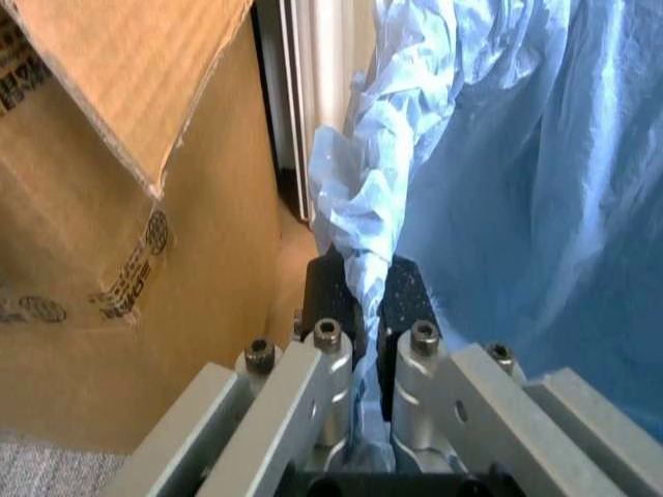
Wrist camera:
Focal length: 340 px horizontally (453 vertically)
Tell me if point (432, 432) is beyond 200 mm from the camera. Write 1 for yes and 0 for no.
0
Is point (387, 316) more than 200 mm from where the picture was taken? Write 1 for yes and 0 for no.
0
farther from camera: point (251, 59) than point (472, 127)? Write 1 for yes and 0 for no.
1
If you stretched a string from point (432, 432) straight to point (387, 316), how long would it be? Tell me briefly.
About 27 mm, straight-line.
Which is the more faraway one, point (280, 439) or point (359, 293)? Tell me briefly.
Probably point (359, 293).
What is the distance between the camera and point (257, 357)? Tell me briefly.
About 92 mm.
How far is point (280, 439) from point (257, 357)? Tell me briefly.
Looks like 28 mm.
